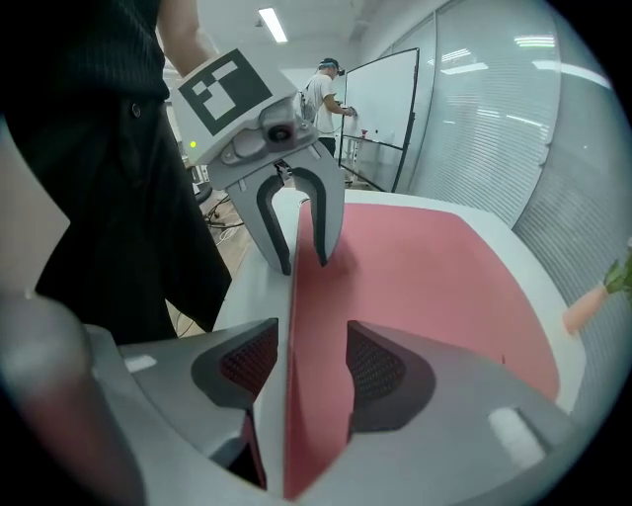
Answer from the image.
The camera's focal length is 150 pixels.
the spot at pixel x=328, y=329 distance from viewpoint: 12 cm
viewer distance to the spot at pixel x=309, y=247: 20 cm
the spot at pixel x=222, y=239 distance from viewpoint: 141 cm
